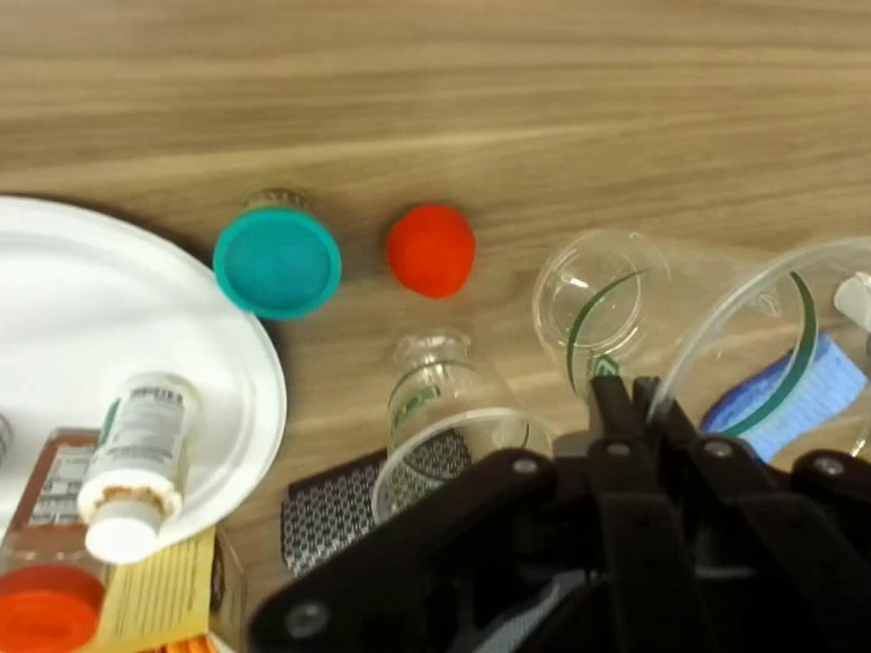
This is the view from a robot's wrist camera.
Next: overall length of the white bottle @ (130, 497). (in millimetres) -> ~97 millimetres
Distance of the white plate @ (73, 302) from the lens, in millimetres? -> ~315 millimetres
